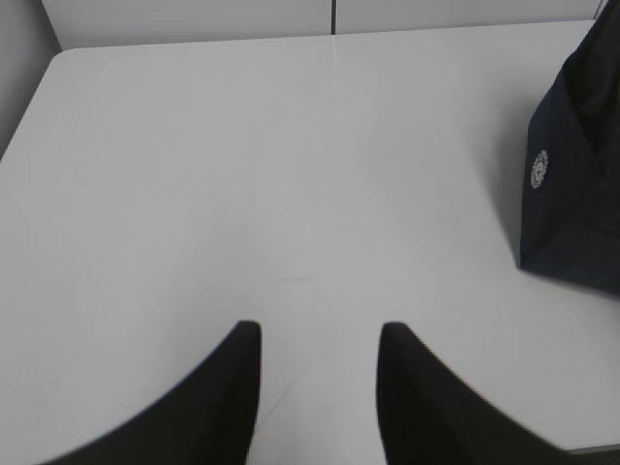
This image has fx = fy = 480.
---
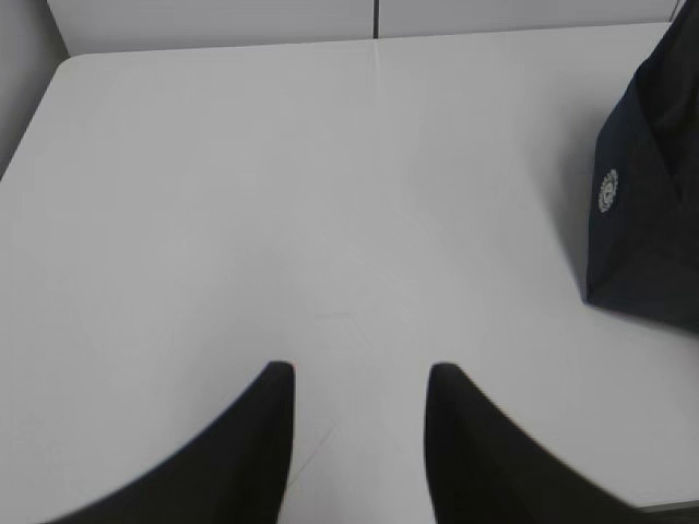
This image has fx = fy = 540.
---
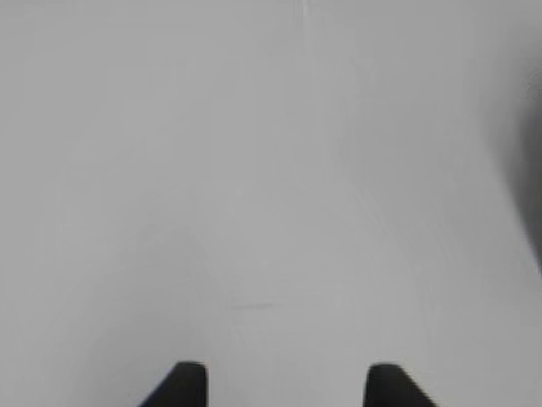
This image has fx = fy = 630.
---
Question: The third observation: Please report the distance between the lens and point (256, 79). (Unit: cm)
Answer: 58.2

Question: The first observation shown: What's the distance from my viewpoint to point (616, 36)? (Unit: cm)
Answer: 37.0

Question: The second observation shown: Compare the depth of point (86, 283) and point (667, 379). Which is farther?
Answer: point (86, 283)

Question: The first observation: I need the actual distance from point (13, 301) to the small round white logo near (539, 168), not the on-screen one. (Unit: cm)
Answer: 46.2

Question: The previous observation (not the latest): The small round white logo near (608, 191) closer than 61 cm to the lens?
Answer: yes

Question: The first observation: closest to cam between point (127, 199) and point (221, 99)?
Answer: point (127, 199)

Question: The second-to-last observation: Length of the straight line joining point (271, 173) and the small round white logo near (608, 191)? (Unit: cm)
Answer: 29.7

